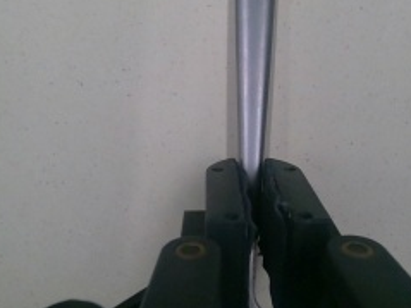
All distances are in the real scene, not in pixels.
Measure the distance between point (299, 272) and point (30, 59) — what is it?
0.329ft

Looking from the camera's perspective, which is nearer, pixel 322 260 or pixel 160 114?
pixel 322 260

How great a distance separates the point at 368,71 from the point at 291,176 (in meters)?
0.052

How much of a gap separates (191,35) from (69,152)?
5.2 centimetres

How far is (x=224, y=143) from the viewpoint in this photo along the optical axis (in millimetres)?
108

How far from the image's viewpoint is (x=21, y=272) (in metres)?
0.114

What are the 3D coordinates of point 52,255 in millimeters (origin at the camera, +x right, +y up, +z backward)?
(-46, -31, -114)

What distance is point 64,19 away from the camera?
11.8cm

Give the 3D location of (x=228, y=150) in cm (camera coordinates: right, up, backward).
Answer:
(0.7, 0.1, -10.9)

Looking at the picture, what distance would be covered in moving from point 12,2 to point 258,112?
3.28 inches

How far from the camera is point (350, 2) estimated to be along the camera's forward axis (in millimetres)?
117

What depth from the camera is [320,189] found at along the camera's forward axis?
11.4 centimetres

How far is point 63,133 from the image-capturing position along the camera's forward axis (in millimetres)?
116

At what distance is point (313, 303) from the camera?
73mm

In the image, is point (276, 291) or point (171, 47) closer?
point (276, 291)

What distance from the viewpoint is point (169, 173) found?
0.377 ft

